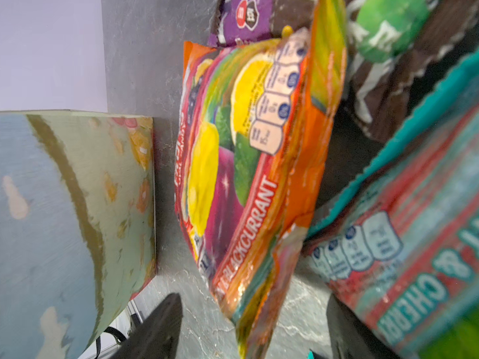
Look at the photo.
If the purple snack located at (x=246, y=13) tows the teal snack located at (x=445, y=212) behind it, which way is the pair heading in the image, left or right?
left
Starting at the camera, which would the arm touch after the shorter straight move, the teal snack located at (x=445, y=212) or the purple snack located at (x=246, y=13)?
the teal snack
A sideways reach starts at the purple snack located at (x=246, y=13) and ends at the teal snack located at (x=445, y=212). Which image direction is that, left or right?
right
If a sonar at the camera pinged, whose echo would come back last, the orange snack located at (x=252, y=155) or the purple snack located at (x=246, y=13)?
the purple snack
